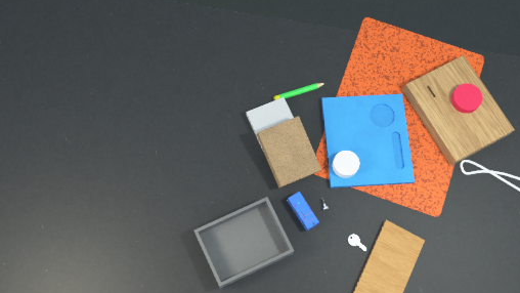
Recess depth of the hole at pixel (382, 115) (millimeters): 4 millimetres
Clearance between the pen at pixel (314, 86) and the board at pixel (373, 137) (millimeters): 23 millimetres
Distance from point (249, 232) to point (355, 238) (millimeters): 194 millimetres
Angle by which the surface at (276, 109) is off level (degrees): 0 deg
